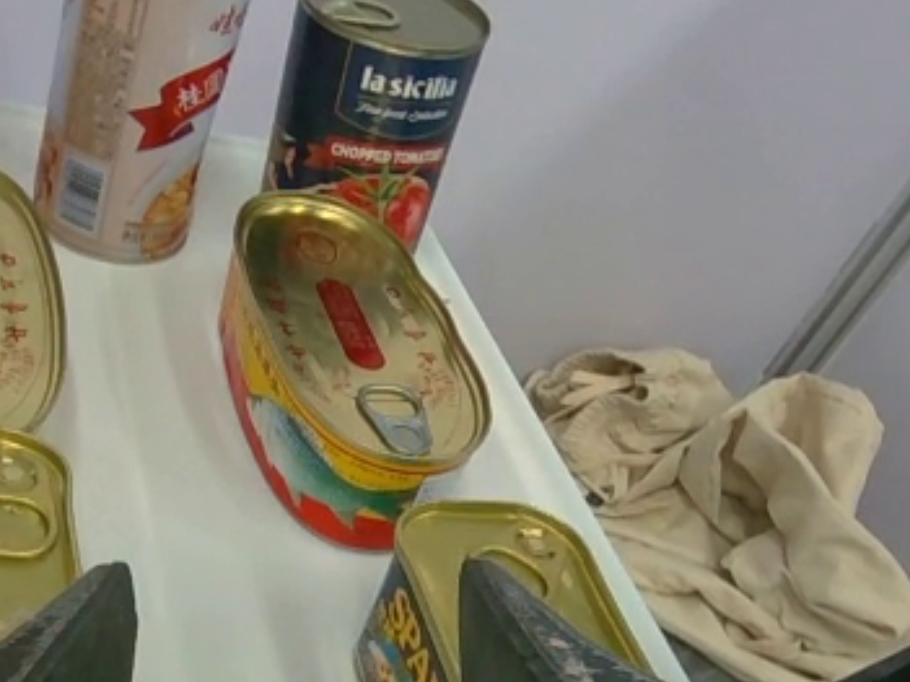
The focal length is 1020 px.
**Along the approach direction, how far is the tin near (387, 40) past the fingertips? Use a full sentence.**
The axial distance from the jaws to the tin near (387, 40) is 10.3 inches.

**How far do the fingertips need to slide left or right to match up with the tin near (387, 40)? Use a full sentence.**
The lateral move that lines the hand up with the tin near (387, 40) is 1.3 inches right.

